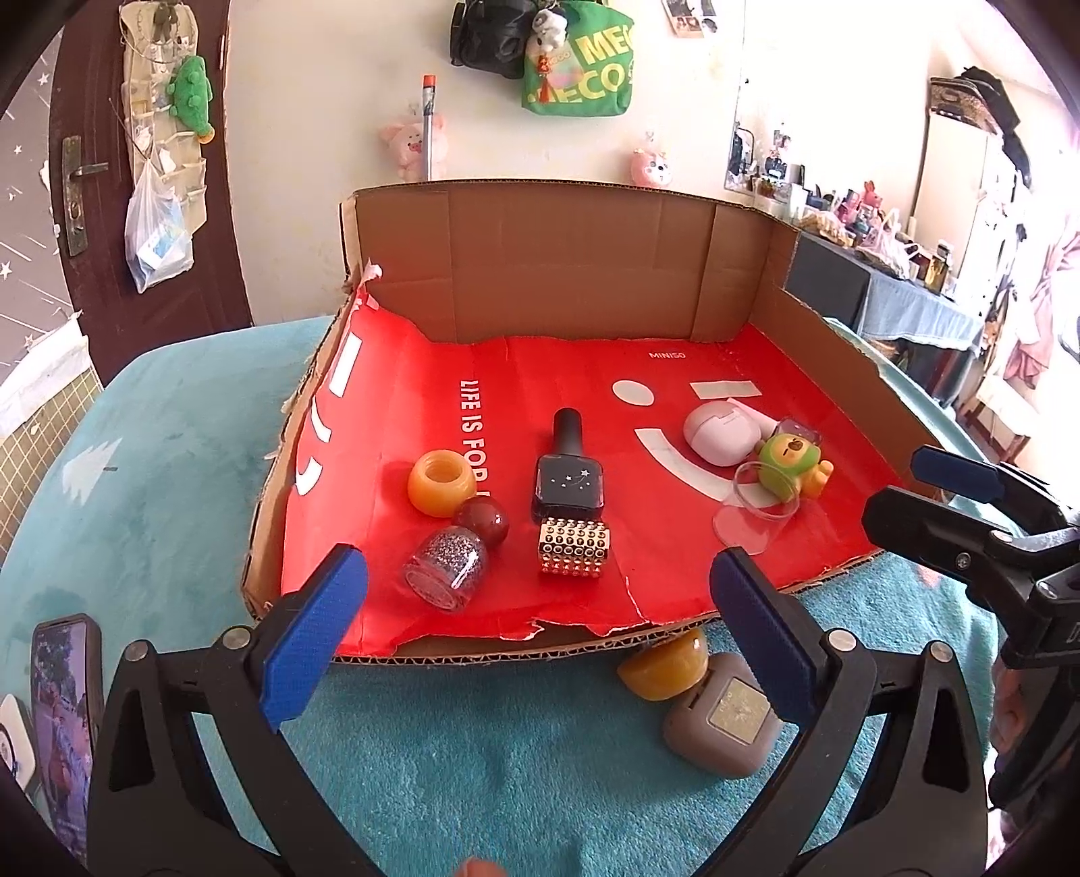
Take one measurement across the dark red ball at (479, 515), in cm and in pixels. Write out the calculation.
True size ≈ 2.4 cm
Opposite edges: (462, 504), (507, 533)
Apparent size = √((507 - 462)² + (533 - 504)²) = 54 px
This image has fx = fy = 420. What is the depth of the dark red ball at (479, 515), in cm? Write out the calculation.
Distance from the camera = focal length · true size / apparent size = 420 · 2.4 / 54 = 18.7 cm
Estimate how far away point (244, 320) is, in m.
1.201
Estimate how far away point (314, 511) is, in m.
0.166
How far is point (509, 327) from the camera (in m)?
0.336
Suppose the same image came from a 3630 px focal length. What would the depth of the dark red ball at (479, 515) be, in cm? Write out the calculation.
Distance from the camera = focal length · true size / apparent size = 3630 · 2.4 / 54 = 161.3 cm
